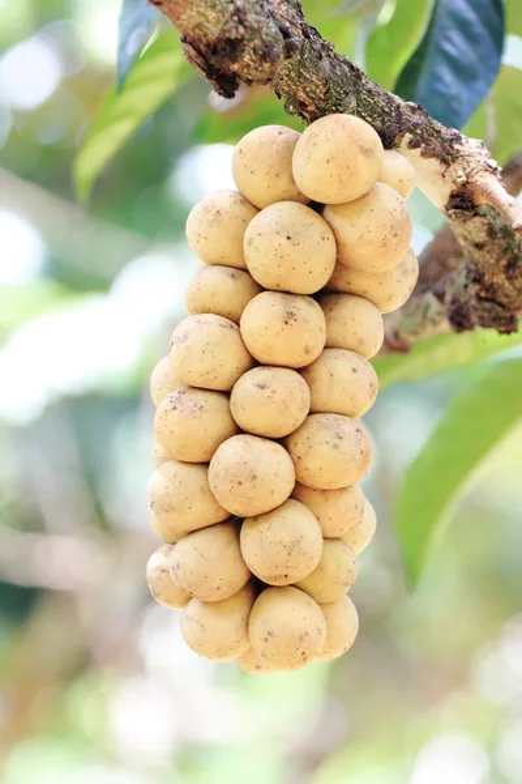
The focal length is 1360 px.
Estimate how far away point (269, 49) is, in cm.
42.1
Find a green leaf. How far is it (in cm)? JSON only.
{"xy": [129, 109], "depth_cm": 68.9}
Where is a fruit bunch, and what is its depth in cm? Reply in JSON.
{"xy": [277, 396], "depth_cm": 42.8}
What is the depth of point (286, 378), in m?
0.434
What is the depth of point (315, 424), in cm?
44.0
